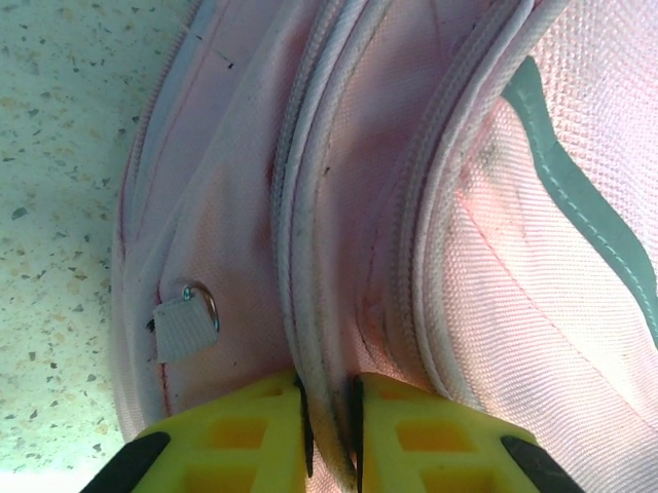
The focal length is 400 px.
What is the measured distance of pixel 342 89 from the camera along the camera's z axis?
0.080 m

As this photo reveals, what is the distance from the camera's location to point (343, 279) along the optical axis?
8.6 centimetres

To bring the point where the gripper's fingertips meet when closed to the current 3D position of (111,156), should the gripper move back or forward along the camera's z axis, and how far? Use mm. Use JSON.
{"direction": "forward", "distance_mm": 48}

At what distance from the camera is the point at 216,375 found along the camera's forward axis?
9.3cm

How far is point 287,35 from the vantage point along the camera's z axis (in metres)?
0.084

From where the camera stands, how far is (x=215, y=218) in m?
0.091

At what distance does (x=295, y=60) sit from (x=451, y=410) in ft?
0.246

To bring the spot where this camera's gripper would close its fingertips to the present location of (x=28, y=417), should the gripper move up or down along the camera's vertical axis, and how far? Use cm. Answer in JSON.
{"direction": "down", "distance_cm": 2.3}

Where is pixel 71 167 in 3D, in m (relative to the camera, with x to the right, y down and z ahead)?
(-0.087, -0.026, 0.134)

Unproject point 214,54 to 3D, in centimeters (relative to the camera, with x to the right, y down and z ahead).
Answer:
(-2.9, -4.9, 10.1)

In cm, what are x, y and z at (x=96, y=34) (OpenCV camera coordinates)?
(-8.0, -7.3, 13.6)

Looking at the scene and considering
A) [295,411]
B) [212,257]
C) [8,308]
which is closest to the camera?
[295,411]

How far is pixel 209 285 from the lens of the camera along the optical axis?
0.303 ft

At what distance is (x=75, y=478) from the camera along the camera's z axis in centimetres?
14.1

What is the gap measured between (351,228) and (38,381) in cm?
12.3

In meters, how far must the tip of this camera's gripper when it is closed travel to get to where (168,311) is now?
0.043

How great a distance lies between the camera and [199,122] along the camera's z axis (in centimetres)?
10.0

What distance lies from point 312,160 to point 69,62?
10.8 cm

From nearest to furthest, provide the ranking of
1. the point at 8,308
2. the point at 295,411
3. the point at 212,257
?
the point at 295,411, the point at 212,257, the point at 8,308

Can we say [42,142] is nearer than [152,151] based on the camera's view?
No

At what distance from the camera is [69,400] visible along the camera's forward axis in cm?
13.8

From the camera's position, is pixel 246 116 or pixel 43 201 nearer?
pixel 246 116

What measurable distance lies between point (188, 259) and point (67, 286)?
73mm

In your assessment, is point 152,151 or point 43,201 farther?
point 43,201

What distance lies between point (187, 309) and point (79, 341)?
2.91 inches

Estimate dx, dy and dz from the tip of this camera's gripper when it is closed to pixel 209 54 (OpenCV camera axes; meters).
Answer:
(-0.032, -0.083, 0.008)

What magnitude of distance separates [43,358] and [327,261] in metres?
0.114
